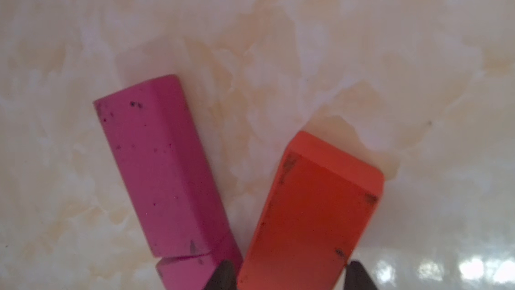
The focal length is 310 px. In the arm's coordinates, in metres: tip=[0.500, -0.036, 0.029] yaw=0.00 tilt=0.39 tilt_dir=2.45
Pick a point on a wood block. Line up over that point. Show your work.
Wood block: at (325, 194)
Spot straight below the gripper: (290, 275)
Offset right in the image: about 0.010 m
Offset up in the image: about 0.027 m
Image right, in the arm's axes = (cos(yaw), sin(yaw)) = (cos(0.00), sin(0.00)) = (1.000, 0.000)
Image up, in the arm's axes = (-sin(yaw), cos(yaw)) = (0.000, 1.000)
Move = offset right * image right + offset up * image up = 0.010 * (1.000, 0.000) + 0.027 * (0.000, 1.000) = (0.010, 0.027) m
Goal = tip + move = (0.500, -0.036) + (0.010, 0.027) = (0.510, -0.009) m
Length of the move = sqrt(0.010^2 + 0.027^2) = 0.029 m
Lined up before moving (within 0.02 m)? 0.029 >= 0.02, so no
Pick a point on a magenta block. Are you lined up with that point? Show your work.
Magenta block: at (145, 118)
Spot straight below the gripper: (290, 275)
Offset right in the image: about -0.051 m
Offset up in the image: about 0.043 m
Image right, in the arm's axes = (cos(yaw), sin(yaw)) = (cos(0.00), sin(0.00)) = (1.000, 0.000)
Image up, in the arm's axes = (-sin(yaw), cos(yaw)) = (0.000, 1.000)
Move = offset right * image right + offset up * image up = -0.051 * (1.000, 0.000) + 0.043 * (0.000, 1.000) = (-0.051, 0.043) m
Goal = tip + move = (0.500, -0.036) + (-0.051, 0.043) = (0.449, 0.007) m
Length of the move = sqrt((-0.051)^2 + 0.043^2) = 0.067 m
Lined up (within 0.02 m)? 0.067 >= 0.02, so no
